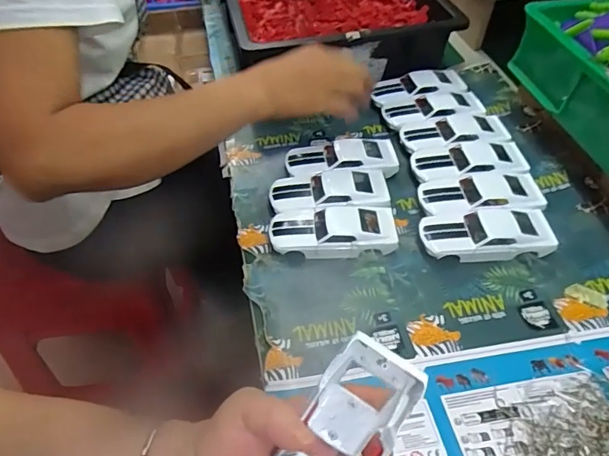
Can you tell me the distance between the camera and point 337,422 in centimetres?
29.8

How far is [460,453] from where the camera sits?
0.361 m

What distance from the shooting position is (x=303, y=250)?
47.3 cm

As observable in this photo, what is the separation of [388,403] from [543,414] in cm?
16.8

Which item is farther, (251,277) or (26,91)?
(251,277)

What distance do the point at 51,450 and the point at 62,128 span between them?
24.4cm

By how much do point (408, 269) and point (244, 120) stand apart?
234 millimetres

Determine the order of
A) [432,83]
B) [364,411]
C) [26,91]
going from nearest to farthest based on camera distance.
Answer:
[364,411] < [26,91] < [432,83]

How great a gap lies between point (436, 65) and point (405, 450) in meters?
0.532

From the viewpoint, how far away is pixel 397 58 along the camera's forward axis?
65.6 cm

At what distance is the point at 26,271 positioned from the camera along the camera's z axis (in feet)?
2.367

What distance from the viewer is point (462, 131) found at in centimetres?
57.7

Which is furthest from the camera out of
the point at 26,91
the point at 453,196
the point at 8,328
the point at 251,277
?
the point at 8,328

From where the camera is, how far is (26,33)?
0.362 m

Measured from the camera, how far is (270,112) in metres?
0.505

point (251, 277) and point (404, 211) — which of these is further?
point (404, 211)

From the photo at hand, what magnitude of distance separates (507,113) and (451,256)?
0.871 ft

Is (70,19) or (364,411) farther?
(70,19)

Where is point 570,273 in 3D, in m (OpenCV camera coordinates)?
(0.265, 0.045, 0.473)

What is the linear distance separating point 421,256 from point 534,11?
314 mm

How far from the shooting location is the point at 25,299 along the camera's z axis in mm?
737

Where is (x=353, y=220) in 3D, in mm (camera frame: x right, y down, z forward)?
(51, -8, 483)

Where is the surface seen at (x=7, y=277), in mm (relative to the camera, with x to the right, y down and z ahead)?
(-477, 79, 716)
